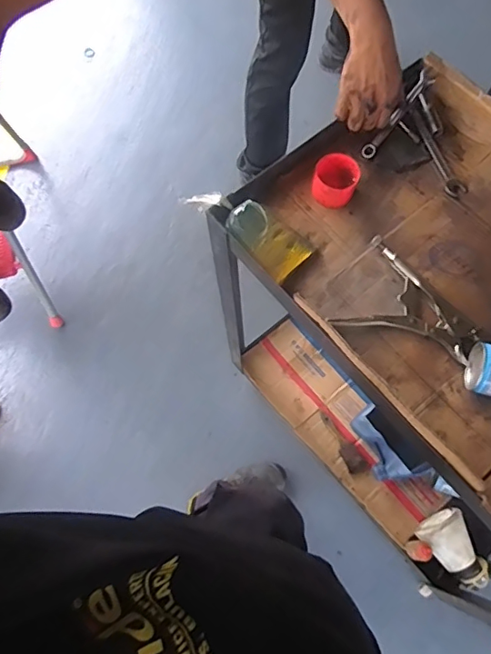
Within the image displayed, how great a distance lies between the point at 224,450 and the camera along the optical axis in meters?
1.516

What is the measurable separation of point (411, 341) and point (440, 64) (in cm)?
48.1

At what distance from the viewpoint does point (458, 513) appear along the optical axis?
1.245 metres

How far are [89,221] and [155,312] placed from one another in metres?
0.456

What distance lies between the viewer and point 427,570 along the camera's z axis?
1291 millimetres

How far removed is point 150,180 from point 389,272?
4.218 feet

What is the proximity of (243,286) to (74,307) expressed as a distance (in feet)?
1.962

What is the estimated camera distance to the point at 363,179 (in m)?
0.823

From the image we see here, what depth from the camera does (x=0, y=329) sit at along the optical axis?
66.14 inches

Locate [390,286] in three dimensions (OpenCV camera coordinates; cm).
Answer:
(21.1, -5.9, 74.4)

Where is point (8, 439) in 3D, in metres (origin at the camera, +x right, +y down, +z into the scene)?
(-0.726, 0.344, 1.564)

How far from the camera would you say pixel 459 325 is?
715mm

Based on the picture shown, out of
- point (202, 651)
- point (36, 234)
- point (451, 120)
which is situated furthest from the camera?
point (36, 234)

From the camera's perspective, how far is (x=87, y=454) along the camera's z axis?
5.028 ft

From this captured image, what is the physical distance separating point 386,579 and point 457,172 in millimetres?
1056

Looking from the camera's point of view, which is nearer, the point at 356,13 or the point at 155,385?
the point at 356,13

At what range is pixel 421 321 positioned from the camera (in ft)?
2.340

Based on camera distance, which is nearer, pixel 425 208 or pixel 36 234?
pixel 425 208

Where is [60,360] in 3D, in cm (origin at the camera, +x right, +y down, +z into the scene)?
(-58.8, 10.5, 162.2)

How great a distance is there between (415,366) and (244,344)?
2.626ft

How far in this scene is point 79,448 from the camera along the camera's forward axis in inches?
60.61

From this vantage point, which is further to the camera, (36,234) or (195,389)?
(36,234)

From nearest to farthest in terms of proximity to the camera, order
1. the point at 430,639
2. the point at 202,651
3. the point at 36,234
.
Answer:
1. the point at 202,651
2. the point at 430,639
3. the point at 36,234
